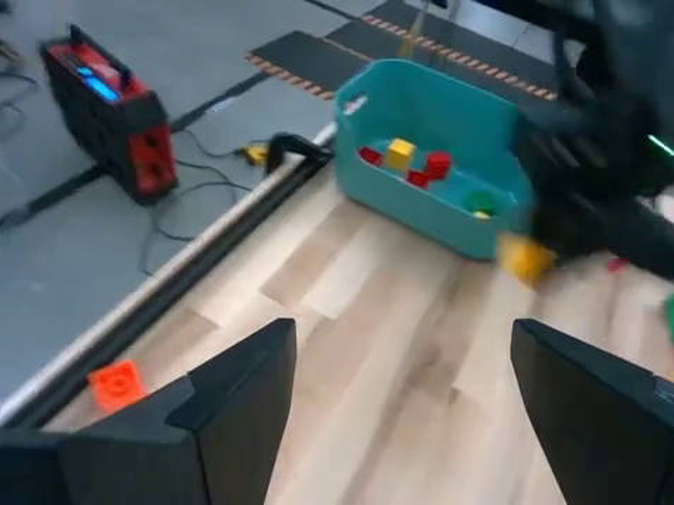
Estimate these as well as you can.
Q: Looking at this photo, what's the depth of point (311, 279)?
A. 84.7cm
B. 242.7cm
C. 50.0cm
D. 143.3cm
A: C. 50.0cm
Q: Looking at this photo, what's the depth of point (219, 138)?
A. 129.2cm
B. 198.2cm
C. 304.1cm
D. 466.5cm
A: B. 198.2cm
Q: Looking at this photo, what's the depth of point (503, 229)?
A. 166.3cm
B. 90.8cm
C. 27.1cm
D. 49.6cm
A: D. 49.6cm
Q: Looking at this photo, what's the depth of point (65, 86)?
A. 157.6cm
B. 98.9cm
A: A. 157.6cm
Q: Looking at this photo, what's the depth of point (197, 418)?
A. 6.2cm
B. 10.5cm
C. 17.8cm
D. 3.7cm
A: A. 6.2cm
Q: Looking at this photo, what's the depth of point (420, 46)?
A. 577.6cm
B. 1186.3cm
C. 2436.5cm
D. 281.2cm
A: D. 281.2cm
